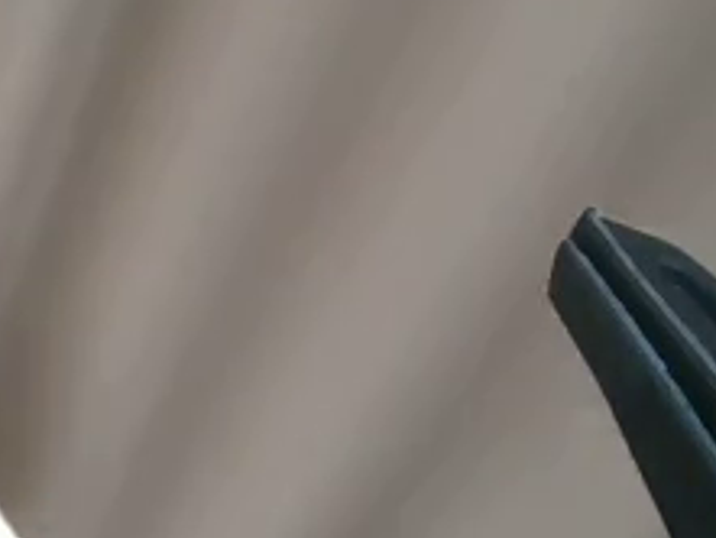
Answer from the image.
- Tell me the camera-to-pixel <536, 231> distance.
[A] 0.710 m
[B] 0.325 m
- [A] 0.710 m
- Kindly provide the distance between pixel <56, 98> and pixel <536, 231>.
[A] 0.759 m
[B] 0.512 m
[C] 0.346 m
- [C] 0.346 m
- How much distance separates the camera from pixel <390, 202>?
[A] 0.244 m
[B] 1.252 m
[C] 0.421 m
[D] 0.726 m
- [D] 0.726 m
